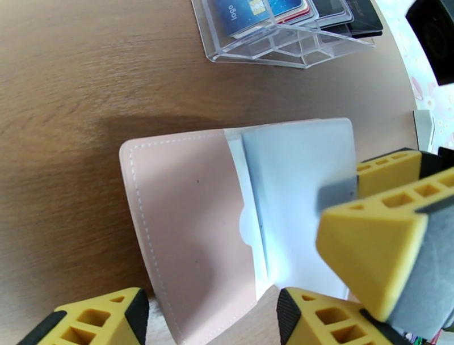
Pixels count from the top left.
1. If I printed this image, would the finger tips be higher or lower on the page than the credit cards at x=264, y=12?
In the image, the finger tips appear lower than the credit cards at x=264, y=12.
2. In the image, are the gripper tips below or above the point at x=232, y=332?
In the image, the gripper tips are above the point at x=232, y=332.
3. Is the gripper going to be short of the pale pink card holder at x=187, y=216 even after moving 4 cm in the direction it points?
No
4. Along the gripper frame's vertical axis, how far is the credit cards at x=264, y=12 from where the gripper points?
Move 11.7 cm up.
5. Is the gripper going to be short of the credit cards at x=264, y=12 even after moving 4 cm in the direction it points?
Yes
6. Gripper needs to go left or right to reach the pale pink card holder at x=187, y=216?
Left, judging by the image.
